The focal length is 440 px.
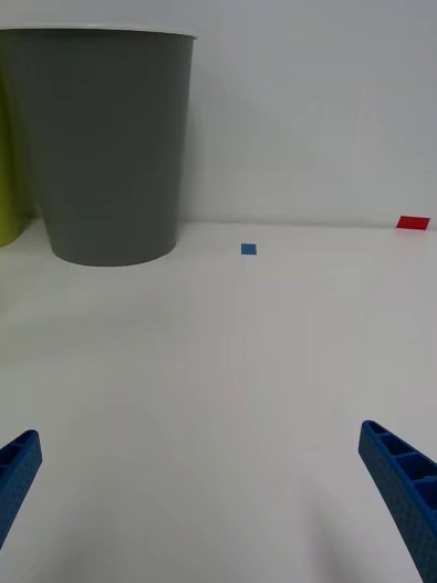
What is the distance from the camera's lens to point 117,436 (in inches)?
10.11

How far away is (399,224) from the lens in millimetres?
659

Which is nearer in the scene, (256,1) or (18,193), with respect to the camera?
(256,1)

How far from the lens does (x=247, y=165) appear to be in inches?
23.95

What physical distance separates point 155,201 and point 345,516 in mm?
362

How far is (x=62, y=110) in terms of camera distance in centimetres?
40.1

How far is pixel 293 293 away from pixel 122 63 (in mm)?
265

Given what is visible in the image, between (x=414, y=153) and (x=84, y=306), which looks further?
(x=414, y=153)

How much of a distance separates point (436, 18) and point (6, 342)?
58.9cm

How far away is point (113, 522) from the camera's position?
8.05 inches

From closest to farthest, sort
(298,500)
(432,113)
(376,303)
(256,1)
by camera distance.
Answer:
(298,500) < (376,303) < (256,1) < (432,113)

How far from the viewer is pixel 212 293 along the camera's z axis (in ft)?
1.435

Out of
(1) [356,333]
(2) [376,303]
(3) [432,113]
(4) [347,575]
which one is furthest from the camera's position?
(3) [432,113]

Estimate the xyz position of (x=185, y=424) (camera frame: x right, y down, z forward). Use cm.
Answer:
(-2.1, 8.4, 26.9)

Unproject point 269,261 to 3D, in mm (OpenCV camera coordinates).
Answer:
(60, -35, 521)

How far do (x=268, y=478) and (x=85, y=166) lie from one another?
1.109 feet

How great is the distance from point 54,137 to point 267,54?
285 mm

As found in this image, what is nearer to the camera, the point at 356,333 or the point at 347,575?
the point at 347,575

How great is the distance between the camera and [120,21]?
0.519 metres

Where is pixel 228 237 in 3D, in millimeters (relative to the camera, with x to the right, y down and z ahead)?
(13, -72, 594)

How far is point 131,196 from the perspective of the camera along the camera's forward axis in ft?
1.494

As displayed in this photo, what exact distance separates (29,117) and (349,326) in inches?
14.24

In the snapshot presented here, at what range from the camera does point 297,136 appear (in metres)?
0.591
